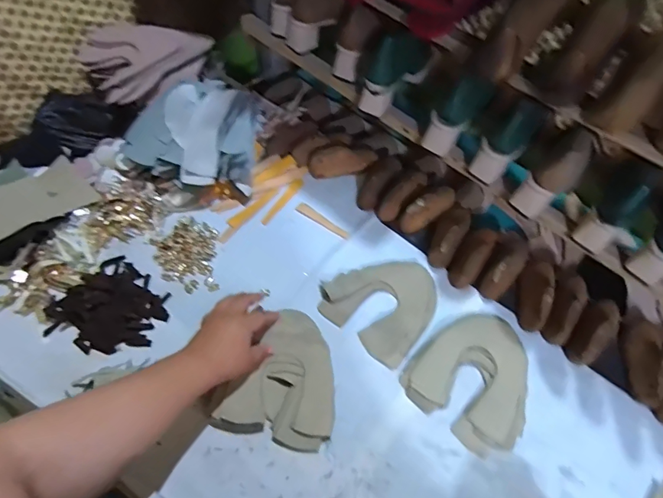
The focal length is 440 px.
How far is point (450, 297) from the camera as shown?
0.728m

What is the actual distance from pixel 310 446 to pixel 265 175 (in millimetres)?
472

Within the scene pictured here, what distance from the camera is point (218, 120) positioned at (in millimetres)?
766

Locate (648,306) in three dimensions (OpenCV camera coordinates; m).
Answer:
(0.655, 0.118, 0.905)

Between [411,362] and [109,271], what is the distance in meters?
0.509

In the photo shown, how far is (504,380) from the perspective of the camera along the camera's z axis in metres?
0.651

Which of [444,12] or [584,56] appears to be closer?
[584,56]

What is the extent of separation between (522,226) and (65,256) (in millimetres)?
886

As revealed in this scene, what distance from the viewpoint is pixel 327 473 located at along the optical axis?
1.922ft

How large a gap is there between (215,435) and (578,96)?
639 millimetres

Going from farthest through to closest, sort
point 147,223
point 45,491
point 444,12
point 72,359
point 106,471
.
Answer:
point 147,223, point 72,359, point 444,12, point 106,471, point 45,491

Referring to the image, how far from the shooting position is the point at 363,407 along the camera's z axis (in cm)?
63.0

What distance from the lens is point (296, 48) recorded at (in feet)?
2.791

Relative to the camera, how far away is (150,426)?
0.459 m

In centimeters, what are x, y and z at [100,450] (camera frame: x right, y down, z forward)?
(-21.1, 18.4, 40.0)

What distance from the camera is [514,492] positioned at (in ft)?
1.937

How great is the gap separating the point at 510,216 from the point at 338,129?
42.7 centimetres

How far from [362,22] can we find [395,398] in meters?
0.615

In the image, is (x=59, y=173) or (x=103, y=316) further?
(x=59, y=173)

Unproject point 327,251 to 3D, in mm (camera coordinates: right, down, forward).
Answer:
(-8, 4, 771)

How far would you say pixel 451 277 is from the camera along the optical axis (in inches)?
29.29

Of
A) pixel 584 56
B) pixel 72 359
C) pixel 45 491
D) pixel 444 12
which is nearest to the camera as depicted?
pixel 45 491

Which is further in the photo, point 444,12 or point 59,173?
point 59,173
